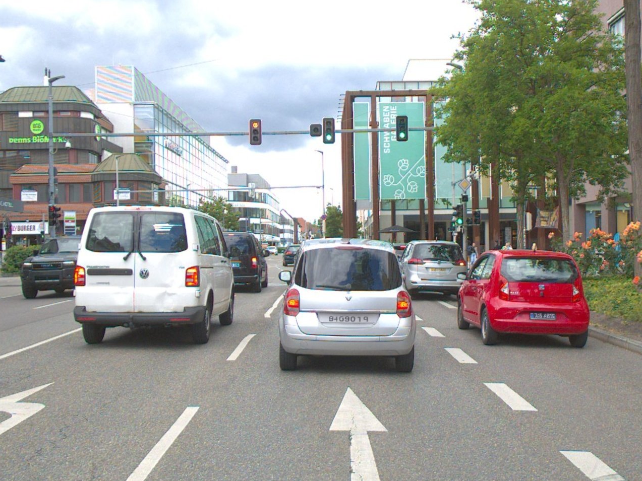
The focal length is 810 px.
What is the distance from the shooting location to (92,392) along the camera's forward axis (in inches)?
332

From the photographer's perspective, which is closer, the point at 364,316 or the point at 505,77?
the point at 364,316

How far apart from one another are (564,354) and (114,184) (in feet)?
212

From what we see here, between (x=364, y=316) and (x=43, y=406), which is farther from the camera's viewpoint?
(x=364, y=316)

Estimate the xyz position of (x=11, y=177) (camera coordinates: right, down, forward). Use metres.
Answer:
(-27.24, -5.29, 72.95)

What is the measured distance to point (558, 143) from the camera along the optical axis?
22.8 meters

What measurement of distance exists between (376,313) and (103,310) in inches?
169

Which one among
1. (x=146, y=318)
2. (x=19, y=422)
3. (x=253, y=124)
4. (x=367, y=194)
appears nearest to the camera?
(x=19, y=422)

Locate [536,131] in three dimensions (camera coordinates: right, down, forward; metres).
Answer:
(5.54, -2.68, 20.75)

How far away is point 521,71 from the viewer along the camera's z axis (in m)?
21.8

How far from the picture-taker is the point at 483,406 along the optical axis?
25.5 feet

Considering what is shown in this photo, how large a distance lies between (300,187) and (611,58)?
41.9m

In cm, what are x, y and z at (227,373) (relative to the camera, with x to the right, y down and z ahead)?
(-108, 148, 953)

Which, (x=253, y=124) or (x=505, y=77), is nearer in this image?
(x=505, y=77)

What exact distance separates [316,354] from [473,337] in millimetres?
5092

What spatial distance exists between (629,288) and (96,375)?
1245 cm

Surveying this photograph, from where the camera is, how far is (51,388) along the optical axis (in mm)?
8692

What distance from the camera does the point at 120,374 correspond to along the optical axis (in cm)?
941

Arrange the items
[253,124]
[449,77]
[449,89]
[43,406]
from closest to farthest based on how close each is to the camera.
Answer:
[43,406]
[449,89]
[449,77]
[253,124]

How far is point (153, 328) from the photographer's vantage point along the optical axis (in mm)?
11675

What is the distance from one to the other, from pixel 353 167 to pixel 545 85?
40.8 metres

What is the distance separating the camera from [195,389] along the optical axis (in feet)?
28.0

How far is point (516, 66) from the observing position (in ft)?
71.4
